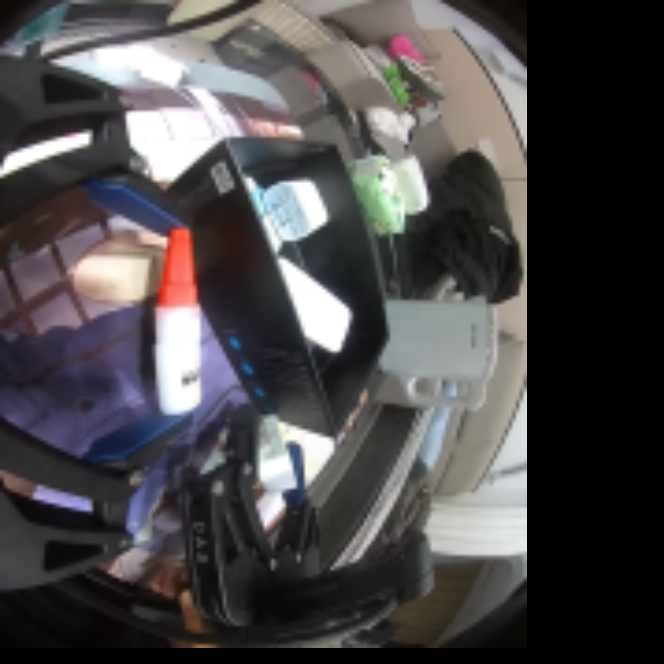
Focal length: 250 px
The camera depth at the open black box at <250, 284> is 11.6 cm.
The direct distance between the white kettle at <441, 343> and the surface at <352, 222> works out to 29.7 cm.
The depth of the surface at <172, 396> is 10.4 cm.
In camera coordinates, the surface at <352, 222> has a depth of 17.6 cm.
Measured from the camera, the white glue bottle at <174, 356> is 10.3 cm away.
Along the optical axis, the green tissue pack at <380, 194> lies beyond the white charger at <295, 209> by 15.6 cm.
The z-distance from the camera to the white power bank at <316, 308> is 17.5 cm.
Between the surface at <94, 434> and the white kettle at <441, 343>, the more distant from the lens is the white kettle at <441, 343>.
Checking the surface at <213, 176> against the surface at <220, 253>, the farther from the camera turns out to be the surface at <220, 253>.
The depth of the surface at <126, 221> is 12.0 cm.
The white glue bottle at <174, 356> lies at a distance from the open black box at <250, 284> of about 4.8 cm.
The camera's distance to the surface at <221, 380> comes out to 17.1 cm.
